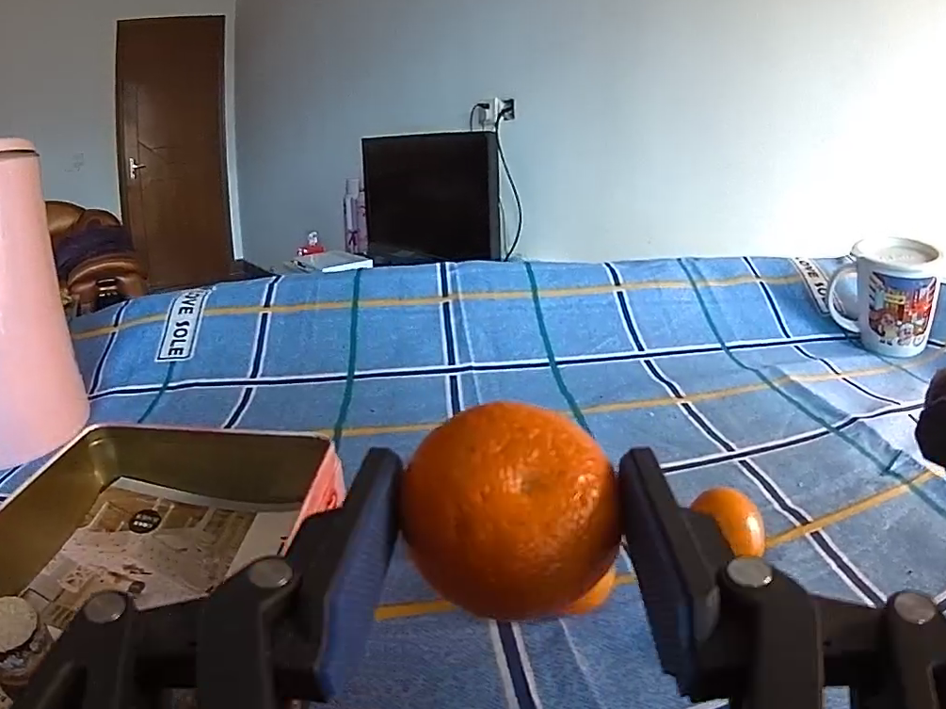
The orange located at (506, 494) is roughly 0.04 m across.
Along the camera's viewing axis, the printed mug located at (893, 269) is 0.43 m out.
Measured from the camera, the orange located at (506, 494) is 0.10 m away.
